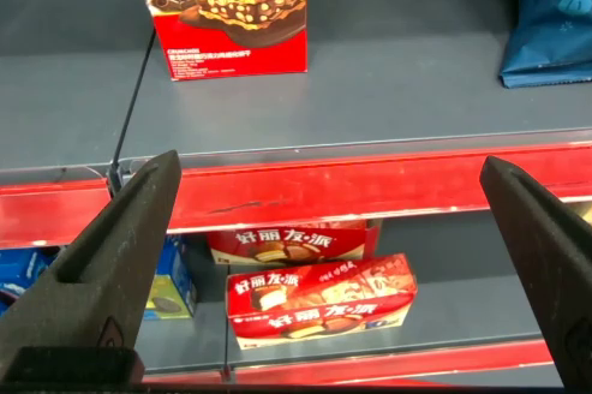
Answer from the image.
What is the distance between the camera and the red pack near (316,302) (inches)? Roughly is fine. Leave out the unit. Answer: 19
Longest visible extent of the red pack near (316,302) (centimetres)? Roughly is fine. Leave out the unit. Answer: 24
